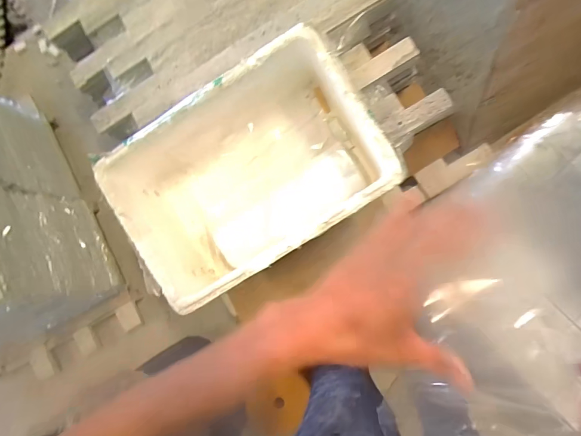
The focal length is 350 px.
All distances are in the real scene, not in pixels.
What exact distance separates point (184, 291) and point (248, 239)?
0.505 feet

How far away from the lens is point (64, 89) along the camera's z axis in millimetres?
1146

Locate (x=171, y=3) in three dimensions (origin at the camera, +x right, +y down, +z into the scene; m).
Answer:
(-0.270, -0.492, 0.835)

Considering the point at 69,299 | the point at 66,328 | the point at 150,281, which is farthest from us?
the point at 66,328

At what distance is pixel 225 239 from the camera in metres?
0.735

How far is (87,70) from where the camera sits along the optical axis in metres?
0.838

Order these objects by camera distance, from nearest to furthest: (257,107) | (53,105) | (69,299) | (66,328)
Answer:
1. (257,107)
2. (69,299)
3. (66,328)
4. (53,105)

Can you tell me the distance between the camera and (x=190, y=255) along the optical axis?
0.762 m

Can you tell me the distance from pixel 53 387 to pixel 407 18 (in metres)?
1.455

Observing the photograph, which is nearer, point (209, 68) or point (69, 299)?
point (209, 68)

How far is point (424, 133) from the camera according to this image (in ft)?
2.916

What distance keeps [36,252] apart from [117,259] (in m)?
0.277

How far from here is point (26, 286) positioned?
2.519ft

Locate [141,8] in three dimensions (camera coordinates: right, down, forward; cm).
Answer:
(-34.1, -48.5, 84.7)

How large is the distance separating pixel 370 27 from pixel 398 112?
0.223m

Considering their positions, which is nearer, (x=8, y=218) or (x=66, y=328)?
(x=8, y=218)

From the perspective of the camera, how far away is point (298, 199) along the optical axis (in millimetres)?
749

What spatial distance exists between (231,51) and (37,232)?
602 millimetres

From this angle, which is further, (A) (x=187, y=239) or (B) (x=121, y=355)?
(B) (x=121, y=355)

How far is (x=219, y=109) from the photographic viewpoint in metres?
0.684

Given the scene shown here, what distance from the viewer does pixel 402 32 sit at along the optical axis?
1.026 meters

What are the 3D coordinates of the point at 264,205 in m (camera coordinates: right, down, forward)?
(-0.052, -0.027, 0.748)

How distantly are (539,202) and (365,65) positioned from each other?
1.693 ft
